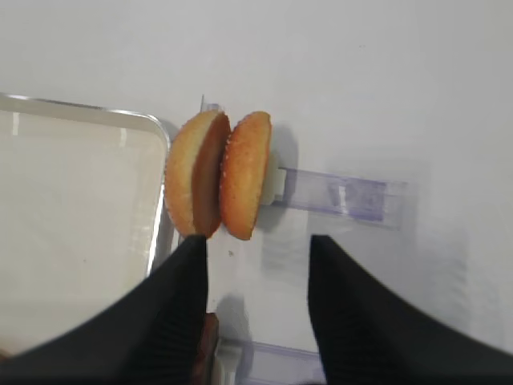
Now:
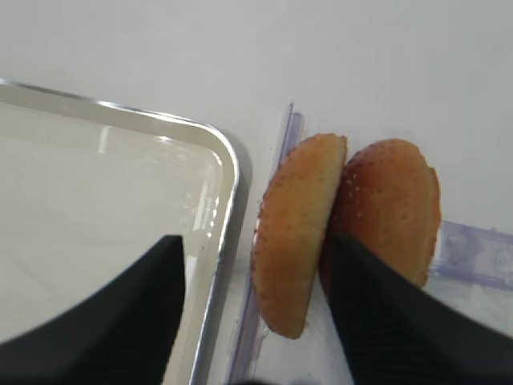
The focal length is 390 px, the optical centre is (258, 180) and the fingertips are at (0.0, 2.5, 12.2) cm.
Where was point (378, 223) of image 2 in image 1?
[234, 159]
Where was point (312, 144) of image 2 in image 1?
[196, 116]
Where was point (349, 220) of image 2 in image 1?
[223, 162]
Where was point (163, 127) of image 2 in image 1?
[120, 120]
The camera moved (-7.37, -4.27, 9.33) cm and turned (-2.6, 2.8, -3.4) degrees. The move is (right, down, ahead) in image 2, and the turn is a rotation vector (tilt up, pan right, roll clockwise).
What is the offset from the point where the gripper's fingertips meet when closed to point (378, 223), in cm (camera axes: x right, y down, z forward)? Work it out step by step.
In image 1: (234, 159)
Lens distortion: small
With the camera's turn undone = (234, 159) rotated by (2.6, -2.8, 3.4) degrees = (217, 139)
Parallax in x = 217 - 378 = -161 px
Pixels from centre = 217 - 258 = -41 px
Depth = (focal length · move right - pixels from centre · move ahead) / parallax = (390 · (-7.37) - (-41) · 9.33) / (-161) = (-2874.3 - (-382.53)) / (-161) = -2491.77 / (-161) = 15.5 cm
Right of the camera = (x - centre x) · depth / focal length = (378 - 258) · 15.5 / 390 = 4.8 cm
Down from the camera = (y - centre y) · depth / focal length = (223 - 180) · 15.5 / 390 = 1.7 cm
From the fingertips = (right, down, depth) - fingertips = (4.8, 1.7, 15.5) - (0.0, 2.5, 12.2) = (4.8, -0.8, 3.3) cm
Would the fingertips close on that exact spot? no
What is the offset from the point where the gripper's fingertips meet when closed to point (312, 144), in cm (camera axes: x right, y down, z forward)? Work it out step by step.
In image 1: (196, 116)
Lens distortion: small
With the camera's turn undone = (196, 116) rotated by (2.6, -2.8, 3.4) degrees = (180, 93)
Parallax in x = 180 - 312 = -132 px
Pixels from centre = 180 - 258 = -78 px
Depth = (focal length · move right - pixels from centre · move ahead) / parallax = (390 · (-7.37) - (-78) · 9.33) / (-132) = (-2874.3 - (-727.74)) / (-132) = -2146.56 / (-132) = 16.3 cm
Right of the camera = (x - centre x) · depth / focal length = (312 - 258) · 16.3 / 390 = 2.3 cm
Down from the camera = (y - centre y) · depth / focal length = (144 - 180) · 16.3 / 390 = -1.5 cm
From the fingertips = (right, down, depth) - fingertips = (2.3, -1.5, 16.3) - (0.0, 2.5, 12.2) = (2.3, -4.0, 4.1) cm
Would the fingertips close on that exact spot? no
